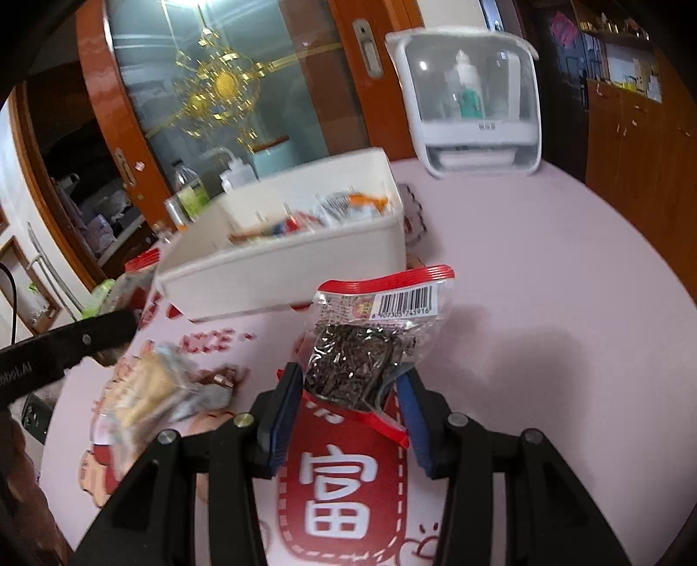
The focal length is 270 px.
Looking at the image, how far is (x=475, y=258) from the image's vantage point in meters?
0.272

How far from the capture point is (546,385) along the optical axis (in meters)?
0.156

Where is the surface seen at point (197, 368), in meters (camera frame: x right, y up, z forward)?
(-0.172, -0.078, 0.260)

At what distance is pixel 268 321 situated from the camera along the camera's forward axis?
285 millimetres

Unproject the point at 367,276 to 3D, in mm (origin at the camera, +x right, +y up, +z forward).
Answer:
(18, 23, 254)

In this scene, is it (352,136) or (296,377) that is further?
(352,136)

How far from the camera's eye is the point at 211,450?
61 millimetres

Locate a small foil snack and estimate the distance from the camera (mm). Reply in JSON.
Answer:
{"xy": [218, 383], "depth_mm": 226}

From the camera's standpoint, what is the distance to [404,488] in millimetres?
140

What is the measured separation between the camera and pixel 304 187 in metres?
0.419

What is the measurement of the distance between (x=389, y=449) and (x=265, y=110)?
70.5 centimetres

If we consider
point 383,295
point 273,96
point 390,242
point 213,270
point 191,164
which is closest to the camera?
point 383,295

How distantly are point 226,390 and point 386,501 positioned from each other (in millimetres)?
167

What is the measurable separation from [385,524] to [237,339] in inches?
9.27

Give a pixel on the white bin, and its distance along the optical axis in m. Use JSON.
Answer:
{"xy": [288, 279], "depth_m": 0.257}

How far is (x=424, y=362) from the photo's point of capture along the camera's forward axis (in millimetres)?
205

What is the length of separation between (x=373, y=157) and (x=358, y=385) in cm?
37.3

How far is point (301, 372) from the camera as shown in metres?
0.117
